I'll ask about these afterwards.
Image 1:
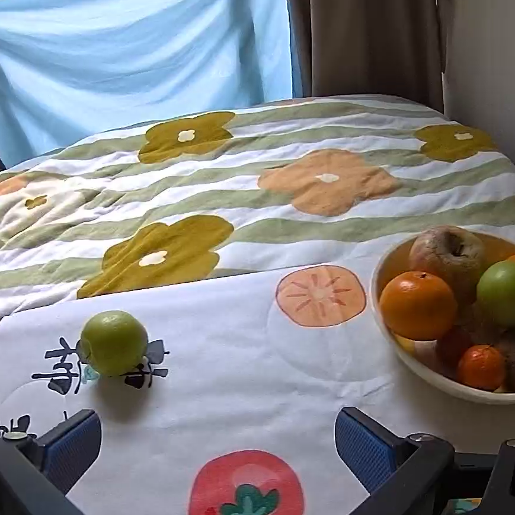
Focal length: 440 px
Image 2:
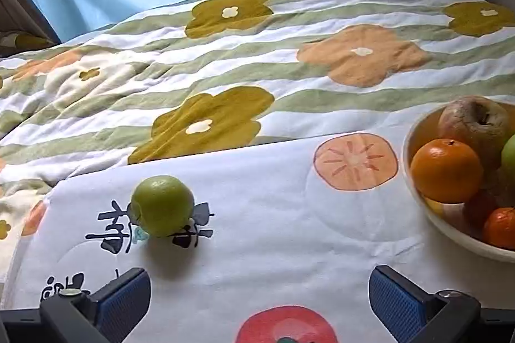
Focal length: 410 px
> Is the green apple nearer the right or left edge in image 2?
left
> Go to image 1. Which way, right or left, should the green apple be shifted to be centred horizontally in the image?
right
